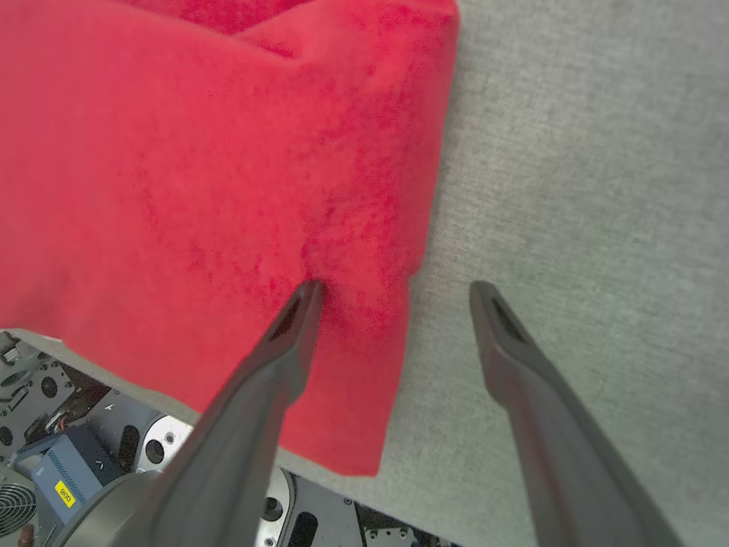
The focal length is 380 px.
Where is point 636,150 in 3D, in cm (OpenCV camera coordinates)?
(8.2, -3.7, 10.5)

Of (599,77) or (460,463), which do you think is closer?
(599,77)

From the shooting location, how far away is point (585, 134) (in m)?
0.11

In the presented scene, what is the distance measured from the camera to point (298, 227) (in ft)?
0.42

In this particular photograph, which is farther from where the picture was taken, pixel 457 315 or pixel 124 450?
pixel 124 450

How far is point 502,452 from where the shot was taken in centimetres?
13.0

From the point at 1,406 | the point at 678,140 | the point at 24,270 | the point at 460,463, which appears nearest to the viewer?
the point at 678,140

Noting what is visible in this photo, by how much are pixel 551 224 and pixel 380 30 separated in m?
0.08

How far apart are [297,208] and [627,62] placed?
0.364 ft

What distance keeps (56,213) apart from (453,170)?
16.6 centimetres

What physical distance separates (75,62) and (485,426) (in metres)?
0.20

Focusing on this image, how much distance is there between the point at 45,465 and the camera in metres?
0.44

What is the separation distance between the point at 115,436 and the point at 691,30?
618 mm

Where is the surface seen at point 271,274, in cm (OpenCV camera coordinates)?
(-3.3, 0.0, 13.7)

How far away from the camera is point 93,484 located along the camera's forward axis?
0.44 m

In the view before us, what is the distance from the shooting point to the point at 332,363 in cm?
13.8

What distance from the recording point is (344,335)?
13.3cm

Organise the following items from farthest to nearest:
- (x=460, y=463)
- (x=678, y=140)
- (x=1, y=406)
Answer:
(x=1, y=406) > (x=460, y=463) > (x=678, y=140)

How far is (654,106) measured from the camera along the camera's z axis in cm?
10.2

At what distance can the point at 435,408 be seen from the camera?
0.14 m

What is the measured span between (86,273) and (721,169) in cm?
23.5

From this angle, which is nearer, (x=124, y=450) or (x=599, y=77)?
(x=599, y=77)

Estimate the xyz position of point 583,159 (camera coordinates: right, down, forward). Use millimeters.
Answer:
(67, -35, 108)
